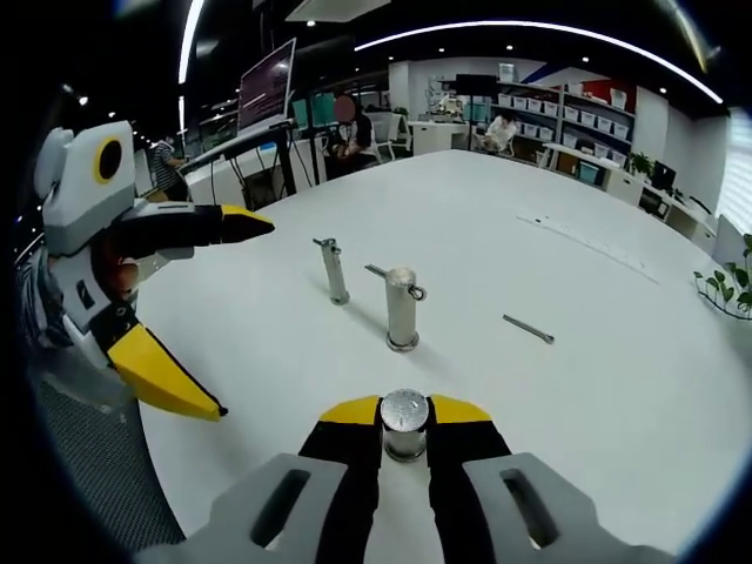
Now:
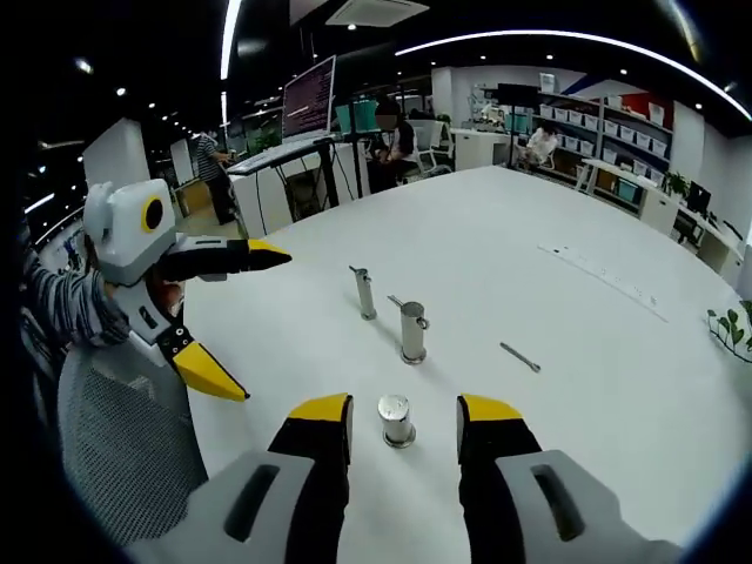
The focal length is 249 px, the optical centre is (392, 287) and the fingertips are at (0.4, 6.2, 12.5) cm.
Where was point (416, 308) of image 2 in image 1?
[405, 274]
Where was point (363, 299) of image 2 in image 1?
[332, 279]
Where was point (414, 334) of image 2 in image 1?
[404, 313]
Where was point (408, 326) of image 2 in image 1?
[396, 302]
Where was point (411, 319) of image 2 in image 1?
[402, 288]
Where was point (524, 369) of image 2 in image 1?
[535, 342]
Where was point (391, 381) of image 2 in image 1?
[379, 375]
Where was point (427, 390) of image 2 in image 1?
[425, 382]
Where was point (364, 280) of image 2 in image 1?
[333, 252]
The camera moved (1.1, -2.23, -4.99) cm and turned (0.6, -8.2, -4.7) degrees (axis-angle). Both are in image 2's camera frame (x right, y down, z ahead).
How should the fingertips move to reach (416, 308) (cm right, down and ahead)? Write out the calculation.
In image 1: (405, 274)
Lens distortion: small
Corrected for the turn = (405, 274) rotated by (-0.6, 8.2, 4.7) degrees = (442, 279)
Parallax in y = 279 - 308 = -29 px
Pixels from centre = 279 - 287 = -8 px
Depth = (focal length · move down - pixels from centre · move ahead) / parallax = (249 · (-2.23) - (-8) · (-4.99)) / (-29) = (-555.27 - 39.92) / (-29) = -595.19 / (-29) = 20.5 cm
Right of the camera = (x - centre x) · depth / focal length = (416 - 392) · 20.5 / 249 = 2.0 cm
Down from the camera = (y - centre y) · depth / focal length = (308 - 287) · 20.5 / 249 = 1.7 cm
From the fingertips = (right, down, depth) - fingertips = (2.0, 1.7, 20.5) - (0.4, 6.2, 12.5) = (1.6, -4.5, 8.0) cm
Between the fingers? no
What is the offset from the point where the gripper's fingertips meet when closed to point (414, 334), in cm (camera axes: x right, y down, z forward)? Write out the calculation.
In image 1: (404, 313)
Lens distortion: small
Corrected for the turn = (404, 313) rotated by (-0.6, 8.2, 4.7) degrees = (438, 318)
Parallax in x = 438 - 414 = 24 px
Pixels from centre = 438 - 392 = 46 px
Depth = (focal length · move right - pixels from centre · move ahead) / parallax = (249 · 1.1 - 46 · (-4.99)) / 24 = (273.9 - (-229.54)) / 24 = 503.44 / 24 = 21.0 cm
Right of the camera = (x - centre x) · depth / focal length = (414 - 392) · 21.0 / 249 = 1.9 cm
Down from the camera = (y - centre y) · depth / focal length = (334 - 287) · 21.0 / 249 = 4.0 cm
From the fingertips = (right, down, depth) - fingertips = (1.9, 4.0, 21.0) - (0.4, 6.2, 12.5) = (1.5, -2.2, 8.5) cm
Between the fingers? no
